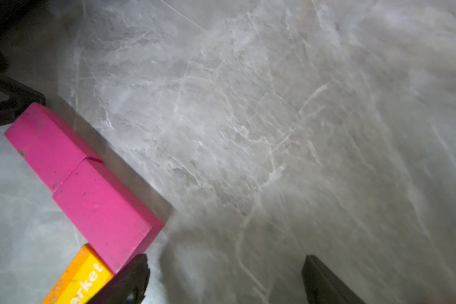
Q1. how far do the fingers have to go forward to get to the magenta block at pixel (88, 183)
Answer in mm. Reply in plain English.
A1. Depth-wise, along the approach, the magenta block at pixel (88, 183) lies in front of the fingers by 27 mm.

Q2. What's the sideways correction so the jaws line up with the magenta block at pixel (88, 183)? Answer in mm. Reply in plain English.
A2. To be in line with the magenta block at pixel (88, 183), the fingertips should slide 81 mm left.

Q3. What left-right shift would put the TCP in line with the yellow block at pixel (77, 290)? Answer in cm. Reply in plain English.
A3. The lateral move that lines the hand up with the yellow block at pixel (77, 290) is 7.7 cm left.

